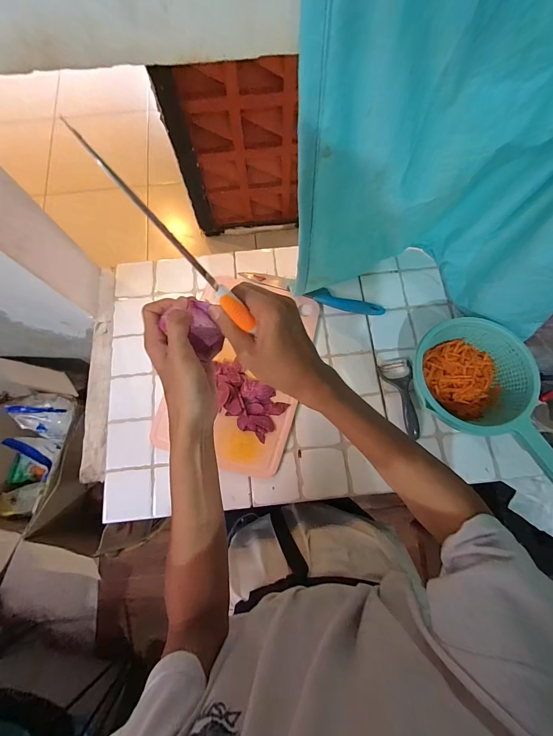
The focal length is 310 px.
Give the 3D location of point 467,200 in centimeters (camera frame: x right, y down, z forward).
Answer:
(29.7, -26.0, 48.0)

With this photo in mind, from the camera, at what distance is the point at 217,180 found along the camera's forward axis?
4.747ft

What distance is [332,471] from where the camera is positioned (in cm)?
53.4

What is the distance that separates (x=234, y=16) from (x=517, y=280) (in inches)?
18.47

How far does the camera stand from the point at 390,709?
232mm

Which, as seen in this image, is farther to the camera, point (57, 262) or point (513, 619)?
point (57, 262)

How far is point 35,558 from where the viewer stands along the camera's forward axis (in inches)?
53.13

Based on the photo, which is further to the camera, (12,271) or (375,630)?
(12,271)

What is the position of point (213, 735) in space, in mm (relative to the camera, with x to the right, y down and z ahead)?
(-47, 276, 232)

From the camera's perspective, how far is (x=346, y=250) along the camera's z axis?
0.49m

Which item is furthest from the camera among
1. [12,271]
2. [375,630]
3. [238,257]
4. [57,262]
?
[238,257]

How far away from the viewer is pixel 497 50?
24.2 cm

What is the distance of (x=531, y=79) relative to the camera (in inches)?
10.32

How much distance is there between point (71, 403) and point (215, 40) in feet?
2.81

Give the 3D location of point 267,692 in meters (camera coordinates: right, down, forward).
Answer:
(-0.007, 0.264, 0.251)

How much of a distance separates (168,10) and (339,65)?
0.12 meters

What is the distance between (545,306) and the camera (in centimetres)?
45.8

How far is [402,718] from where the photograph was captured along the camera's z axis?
22.4 centimetres

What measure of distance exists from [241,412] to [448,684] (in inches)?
15.61

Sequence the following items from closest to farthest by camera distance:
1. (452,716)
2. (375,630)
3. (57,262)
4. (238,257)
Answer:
(452,716)
(375,630)
(57,262)
(238,257)

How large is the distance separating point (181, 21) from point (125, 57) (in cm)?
5.0

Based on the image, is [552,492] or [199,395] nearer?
[199,395]

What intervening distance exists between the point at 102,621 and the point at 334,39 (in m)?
1.80
